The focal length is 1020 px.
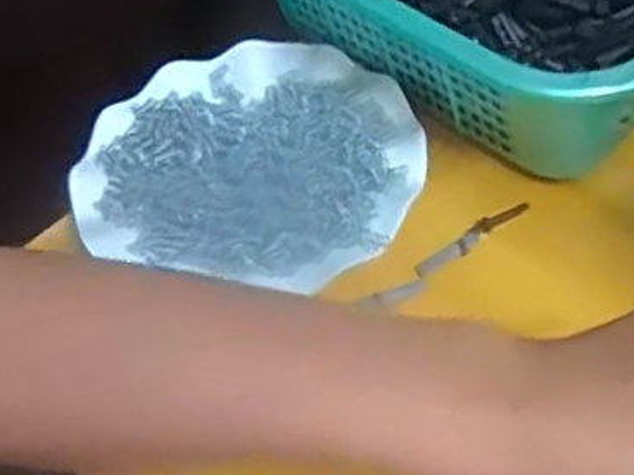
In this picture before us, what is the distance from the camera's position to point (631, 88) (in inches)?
17.41

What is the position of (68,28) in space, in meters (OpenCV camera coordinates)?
(-0.232, -0.197, 0.953)

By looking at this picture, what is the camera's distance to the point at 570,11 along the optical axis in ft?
1.772

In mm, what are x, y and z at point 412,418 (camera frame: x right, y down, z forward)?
(31, 58, 336)

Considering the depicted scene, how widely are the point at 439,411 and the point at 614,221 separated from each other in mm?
228

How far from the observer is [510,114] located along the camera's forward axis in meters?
0.512

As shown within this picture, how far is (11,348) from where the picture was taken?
0.338 meters

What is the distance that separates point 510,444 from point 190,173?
0.874 feet

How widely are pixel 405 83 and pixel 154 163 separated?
0.145 m

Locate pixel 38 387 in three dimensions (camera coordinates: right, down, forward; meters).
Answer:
(-0.089, 0.048, 0.342)

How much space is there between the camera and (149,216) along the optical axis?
0.531 m

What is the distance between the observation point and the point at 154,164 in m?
0.552

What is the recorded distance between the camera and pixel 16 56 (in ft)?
3.091

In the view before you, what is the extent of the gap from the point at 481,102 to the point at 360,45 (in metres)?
0.094

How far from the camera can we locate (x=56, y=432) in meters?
0.351

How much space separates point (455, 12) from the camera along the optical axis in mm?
559

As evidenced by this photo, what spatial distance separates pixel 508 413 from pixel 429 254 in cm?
19.4
